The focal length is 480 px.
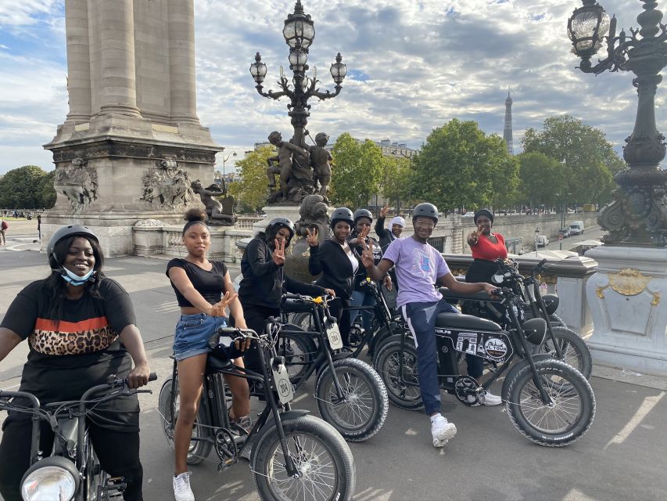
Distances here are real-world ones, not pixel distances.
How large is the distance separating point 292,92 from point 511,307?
11203 mm

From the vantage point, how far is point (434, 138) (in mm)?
52938

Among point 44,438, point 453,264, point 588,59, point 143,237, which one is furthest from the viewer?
point 143,237

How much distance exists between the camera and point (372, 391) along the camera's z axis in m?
3.89

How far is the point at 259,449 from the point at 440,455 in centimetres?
159

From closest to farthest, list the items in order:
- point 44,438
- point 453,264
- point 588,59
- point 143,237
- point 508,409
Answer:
1. point 44,438
2. point 508,409
3. point 588,59
4. point 453,264
5. point 143,237

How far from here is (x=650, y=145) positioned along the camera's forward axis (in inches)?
219

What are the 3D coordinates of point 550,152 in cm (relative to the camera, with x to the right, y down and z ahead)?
(3323, -1505, 7381)

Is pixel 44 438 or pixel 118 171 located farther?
pixel 118 171

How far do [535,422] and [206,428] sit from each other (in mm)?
2627

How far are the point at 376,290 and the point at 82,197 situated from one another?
18.1 metres

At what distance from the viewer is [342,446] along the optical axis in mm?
2711

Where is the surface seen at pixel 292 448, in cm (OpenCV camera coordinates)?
(-24, 115, 279)

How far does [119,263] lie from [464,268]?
12.9 meters

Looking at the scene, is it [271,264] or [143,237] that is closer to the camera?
[271,264]

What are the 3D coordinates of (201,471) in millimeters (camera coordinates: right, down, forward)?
(-976, 1631, 3553)

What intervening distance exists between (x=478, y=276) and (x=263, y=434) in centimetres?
336

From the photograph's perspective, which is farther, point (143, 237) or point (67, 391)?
point (143, 237)

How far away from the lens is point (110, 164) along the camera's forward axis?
61.7ft

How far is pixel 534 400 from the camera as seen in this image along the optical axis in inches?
152

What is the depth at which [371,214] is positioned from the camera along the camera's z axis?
598 cm

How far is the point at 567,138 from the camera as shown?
7269 cm

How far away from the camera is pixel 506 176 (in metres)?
57.8
